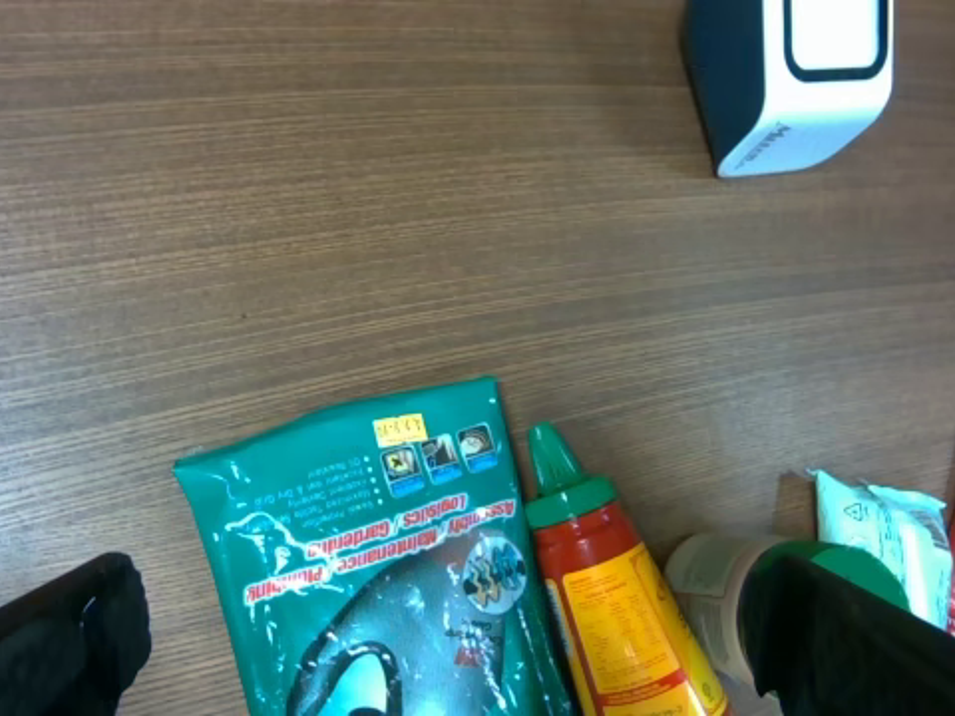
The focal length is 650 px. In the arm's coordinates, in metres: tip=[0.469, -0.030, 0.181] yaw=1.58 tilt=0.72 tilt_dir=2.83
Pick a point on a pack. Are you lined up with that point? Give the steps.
Pack: at (359, 510)
Spot straight below the gripper: (335, 532)
Gap right in the picture: about 0.009 m
Gap up in the picture: about 0.009 m
Picture right, in the arm's axes = (cos(yaw), sin(yaw)) = (cos(1.58), sin(1.58)) = (-0.009, 1.000)
Picture up, in the arm's axes = (-sin(yaw), cos(yaw)) = (-1.000, -0.009)
Move = gap right * picture right + gap up * picture up = 0.009 * (-0.009, 1.000) + 0.009 * (-1.000, -0.009) = (-0.009, 0.009) m
Goal = tip + move = (0.469, -0.030) + (-0.009, 0.009) = (0.460, -0.021) m
Distance to move = sqrt((-0.009)^2 + 0.009^2) = 0.013 m
Lined up (within 0.02 m)? 0.013 < 0.02, so yes
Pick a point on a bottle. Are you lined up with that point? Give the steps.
Bottle: at (637, 657)
Spot straight below the gripper: (335, 532)
Gap right in the picture: about 0.118 m
Gap up in the picture: about -0.046 m
Picture right, in the arm's axes = (cos(yaw), sin(yaw)) = (cos(1.58), sin(1.58)) = (-0.009, 1.000)
Picture up, in the arm's axes = (-sin(yaw), cos(yaw)) = (-1.000, -0.009)
Move = gap right * picture right + gap up * picture up = 0.118 * (-0.009, 1.000) + (-0.046) * (-1.000, -0.009) = (0.045, 0.118) m
Goal = tip + move = (0.469, -0.030) + (0.045, 0.118) = (0.514, 0.088) m
Distance to move = sqrt(0.045^2 + 0.118^2) = 0.126 m
Lined up (within 0.02 m)? 0.126 >= 0.02, so no
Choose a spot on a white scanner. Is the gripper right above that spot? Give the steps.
White scanner: at (786, 58)
Spot straight below the gripper: (335, 532)
Gap right in the picture: about 0.204 m
Gap up in the picture: about 0.229 m
Picture right, in the arm's axes = (cos(yaw), sin(yaw)) = (cos(1.58), sin(1.58)) = (-0.009, 1.000)
Picture up, in the arm's axes = (-sin(yaw), cos(yaw)) = (-1.000, -0.009)
Move = gap right * picture right + gap up * picture up = 0.204 * (-0.009, 1.000) + 0.229 * (-1.000, -0.009) = (-0.231, 0.202) m
Goal = tip + move = (0.469, -0.030) + (-0.231, 0.202) = (0.238, 0.172) m
Distance to move = sqrt((-0.231)^2 + 0.202^2) = 0.307 m
Lined up (within 0.02 m)? 0.307 >= 0.02, so no
